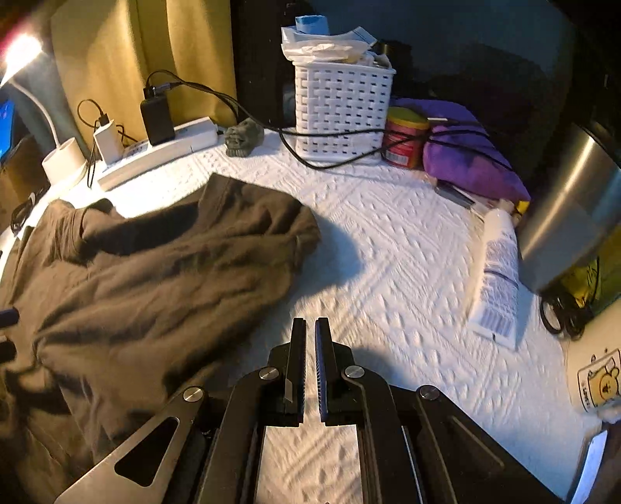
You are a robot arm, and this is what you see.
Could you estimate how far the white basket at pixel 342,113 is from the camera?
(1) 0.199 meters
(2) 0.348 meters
(1)
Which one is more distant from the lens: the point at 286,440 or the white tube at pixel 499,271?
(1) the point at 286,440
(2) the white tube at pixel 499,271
(2)
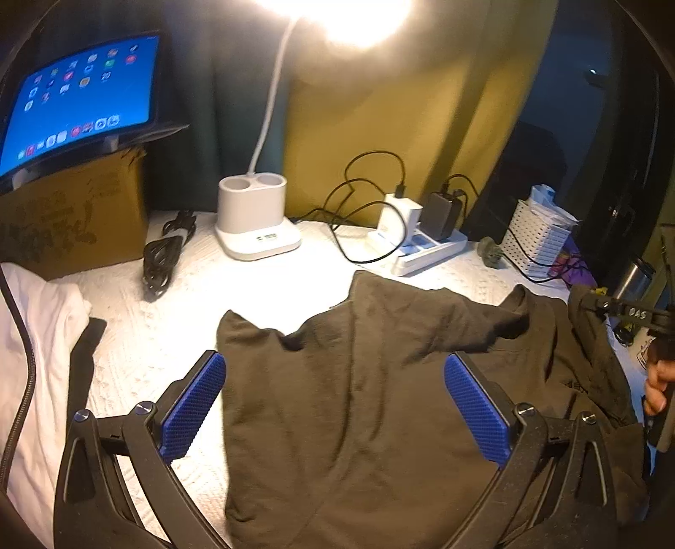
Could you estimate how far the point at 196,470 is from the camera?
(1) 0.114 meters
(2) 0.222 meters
(1)
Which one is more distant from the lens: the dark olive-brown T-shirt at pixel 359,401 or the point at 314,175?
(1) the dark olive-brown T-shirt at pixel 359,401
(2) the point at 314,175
(2)
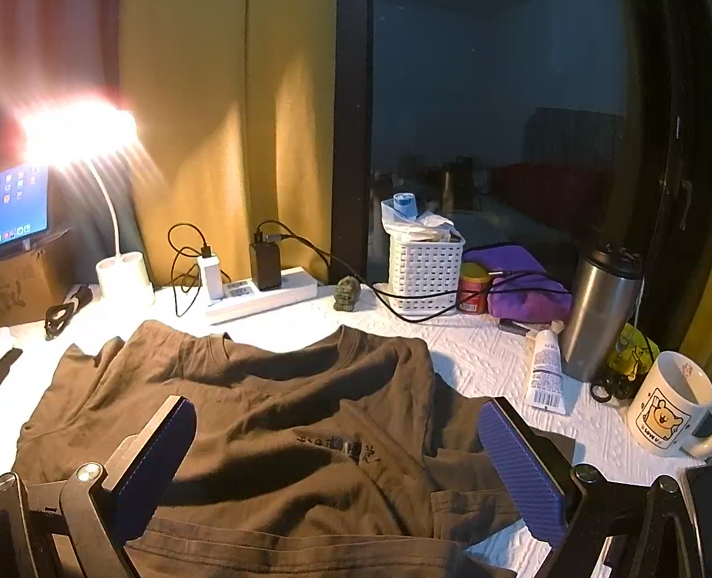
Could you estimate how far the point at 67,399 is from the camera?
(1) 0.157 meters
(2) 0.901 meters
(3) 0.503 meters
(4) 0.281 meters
(4)
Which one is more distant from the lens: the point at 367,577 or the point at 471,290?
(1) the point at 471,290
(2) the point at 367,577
(1)
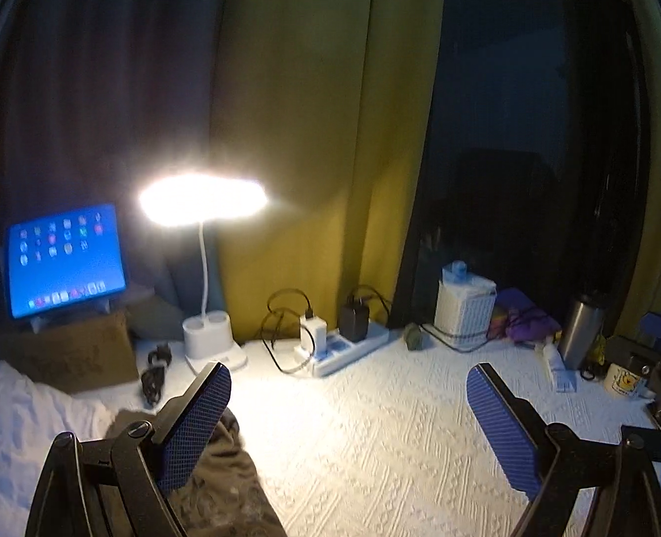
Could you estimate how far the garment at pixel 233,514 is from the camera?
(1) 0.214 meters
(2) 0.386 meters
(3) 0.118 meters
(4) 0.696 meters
(1)
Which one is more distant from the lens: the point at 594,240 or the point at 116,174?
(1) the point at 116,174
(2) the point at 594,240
(2)
